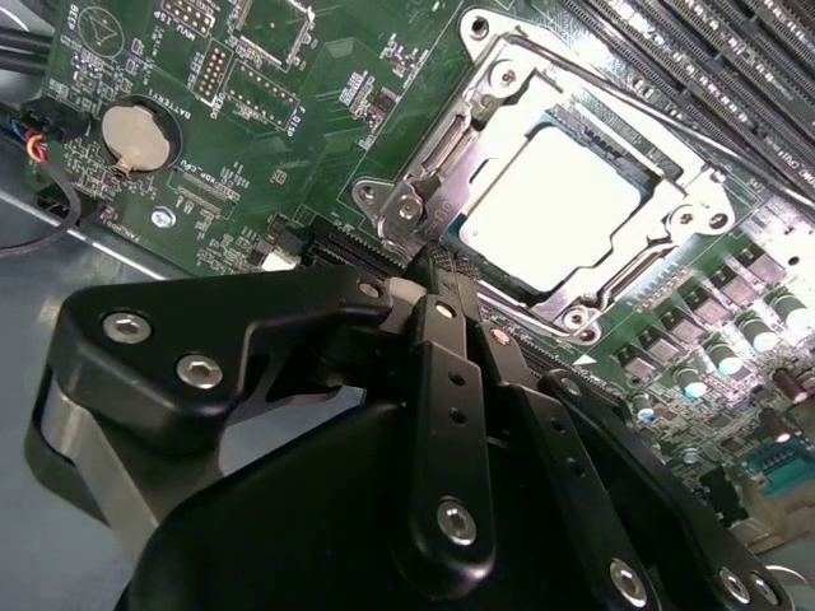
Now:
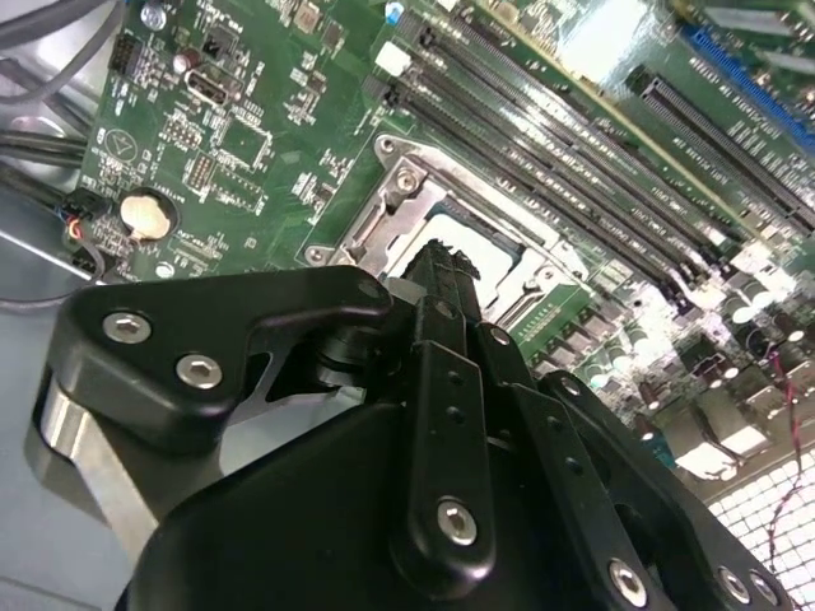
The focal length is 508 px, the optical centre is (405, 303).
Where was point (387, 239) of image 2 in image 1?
[471, 166]
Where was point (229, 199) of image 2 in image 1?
[252, 112]
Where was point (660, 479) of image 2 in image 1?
on the gripper
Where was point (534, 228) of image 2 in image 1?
[670, 152]
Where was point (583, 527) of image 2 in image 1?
on the gripper
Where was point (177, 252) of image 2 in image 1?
[180, 192]
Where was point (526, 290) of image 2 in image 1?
[650, 242]
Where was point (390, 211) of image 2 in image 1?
[477, 126]
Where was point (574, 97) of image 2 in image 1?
out of view
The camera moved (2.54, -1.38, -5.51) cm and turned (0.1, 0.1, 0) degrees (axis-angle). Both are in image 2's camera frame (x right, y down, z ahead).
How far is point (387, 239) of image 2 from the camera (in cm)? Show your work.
Match in image 1: (471, 166)
Lens distortion: small
With the camera's turn undone = (471, 166) rotated by (-0.1, -0.1, 0) degrees = (470, 167)
Disparity in x = 470 - 387 = 83 px
Pixels from centre = 470 - 405 = 65 px
Depth = (focal length × move right - pixels from centre × move ahead) / disparity = (508 × 2.54 - 65 × (-5.51)) / 83 = (1290.32 - (-358.15)) / 83 = 1648.47 / 83 = 19.9 cm
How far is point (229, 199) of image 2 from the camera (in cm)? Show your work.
Match in image 1: (252, 112)
Lens distortion: small
With the camera's turn undone = (252, 112) rotated by (-0.1, -0.1, 0) degrees = (251, 113)
Disparity in y = 113 - 199 = -86 px
Pixels from centre = 113 - 303 = -190 px
Depth = (focal length × move down - pixels from centre × move ahead) / disparity = (508 × (-1.38) - (-190) × (-5.51)) / (-86) = (-701.04 - 1046.9) / (-86) = -1747.94 / (-86) = 20.3 cm
